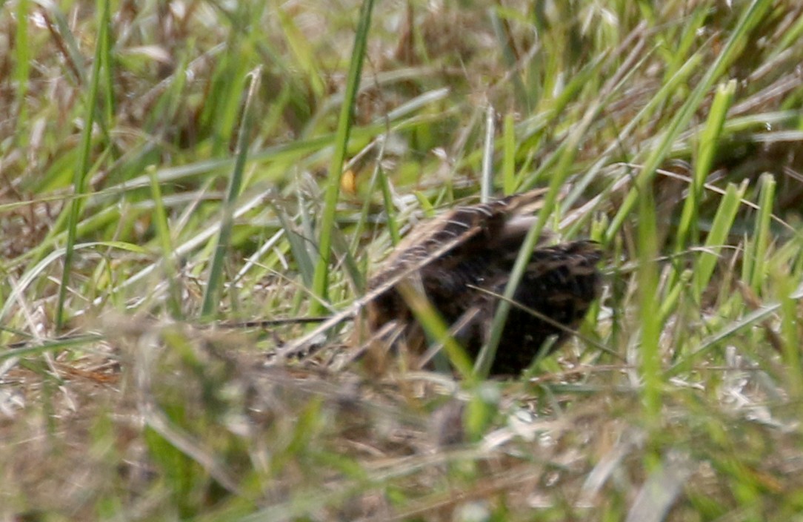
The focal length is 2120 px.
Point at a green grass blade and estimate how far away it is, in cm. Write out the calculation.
Position in the image: (704, 163)
Opposite edges: (679, 250), (729, 81)
Apparent size = √((729 − 679)² + (250 − 81)²) = 176 px
Physical size ≈ 8.5 cm
Distance from the camera = focal length × physical size / apparent size = 2120 × 8.5 / 176 = 102.4 cm
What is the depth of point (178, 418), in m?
0.750
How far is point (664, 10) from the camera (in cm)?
120.5
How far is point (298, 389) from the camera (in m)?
0.765
